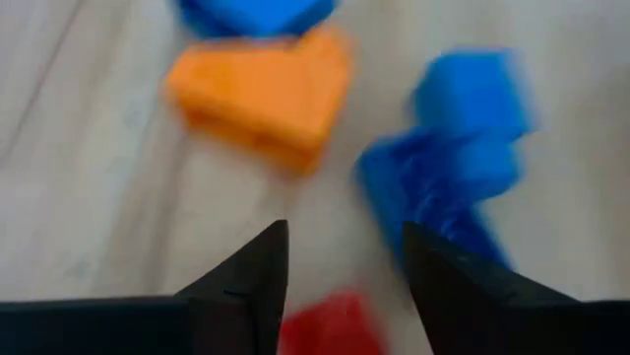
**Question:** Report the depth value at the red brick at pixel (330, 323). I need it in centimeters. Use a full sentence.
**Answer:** The camera sees the red brick at pixel (330, 323) at a depth of 11.3 cm.

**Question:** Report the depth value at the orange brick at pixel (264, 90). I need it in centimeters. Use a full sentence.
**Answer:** The camera sees the orange brick at pixel (264, 90) at a depth of 11.2 cm.

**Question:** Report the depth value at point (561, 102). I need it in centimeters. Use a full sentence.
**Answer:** The camera sees point (561, 102) at a depth of 16.3 cm.

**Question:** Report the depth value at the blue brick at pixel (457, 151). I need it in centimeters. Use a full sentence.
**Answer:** The camera sees the blue brick at pixel (457, 151) at a depth of 11.8 cm.

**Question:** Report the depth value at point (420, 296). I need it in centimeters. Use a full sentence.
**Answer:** The camera sees point (420, 296) at a depth of 8.9 cm.

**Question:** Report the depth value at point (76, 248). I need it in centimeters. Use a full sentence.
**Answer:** The camera sees point (76, 248) at a depth of 11.9 cm.

